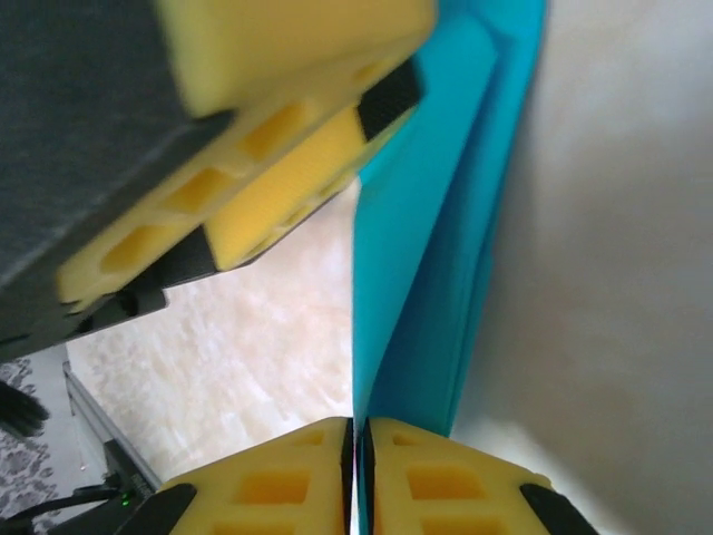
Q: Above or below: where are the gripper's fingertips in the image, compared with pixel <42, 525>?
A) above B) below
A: A)
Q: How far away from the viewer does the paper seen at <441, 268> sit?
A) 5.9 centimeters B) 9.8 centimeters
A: B)
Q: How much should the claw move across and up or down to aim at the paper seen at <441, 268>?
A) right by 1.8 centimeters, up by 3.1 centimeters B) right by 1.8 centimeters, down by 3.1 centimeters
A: A)
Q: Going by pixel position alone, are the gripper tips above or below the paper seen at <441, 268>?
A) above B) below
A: B)
